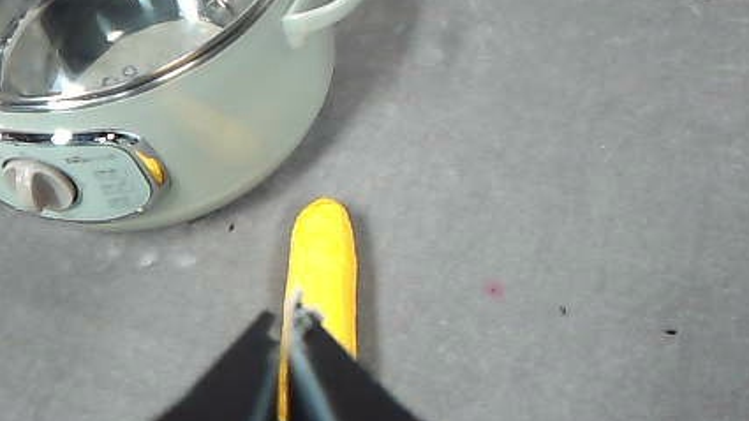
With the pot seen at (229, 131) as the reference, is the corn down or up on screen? down
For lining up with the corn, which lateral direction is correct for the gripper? right
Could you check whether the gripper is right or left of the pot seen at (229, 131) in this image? right
